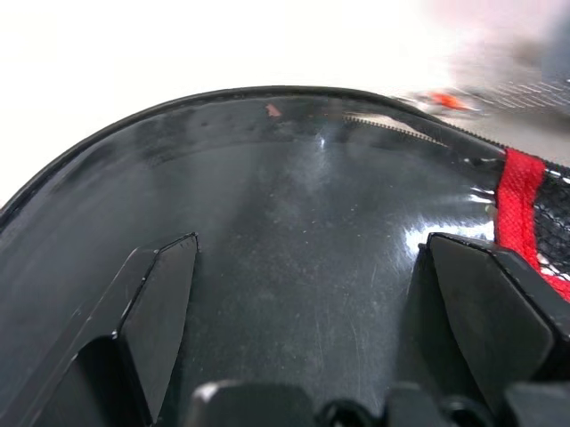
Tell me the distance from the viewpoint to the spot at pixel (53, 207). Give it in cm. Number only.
11.3
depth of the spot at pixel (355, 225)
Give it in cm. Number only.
11.4
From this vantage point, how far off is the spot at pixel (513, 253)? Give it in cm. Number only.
7.5
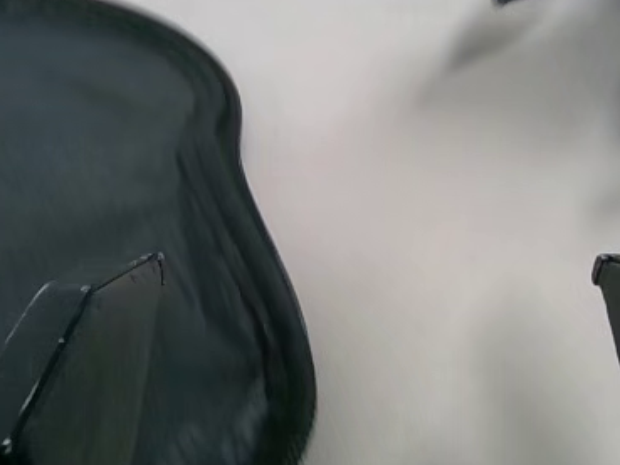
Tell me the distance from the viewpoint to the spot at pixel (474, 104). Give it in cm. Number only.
21.1
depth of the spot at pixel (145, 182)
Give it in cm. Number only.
19.0
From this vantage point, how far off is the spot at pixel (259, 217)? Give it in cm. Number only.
17.8
